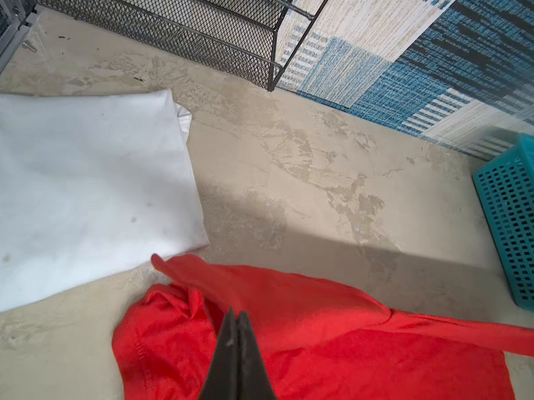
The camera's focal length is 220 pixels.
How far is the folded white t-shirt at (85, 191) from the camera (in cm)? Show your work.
True size ≈ 21.9 cm
Opposite edges: (76, 96), (95, 279)
Apparent size = √((95 - 76)² + (279 - 96)²) = 184 px
Distance from the camera = focal length · true size / apparent size = 220 · 21.9 / 184 = 26.2 cm
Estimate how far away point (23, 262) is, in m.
0.22
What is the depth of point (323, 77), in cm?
44.9
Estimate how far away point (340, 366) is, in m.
0.29
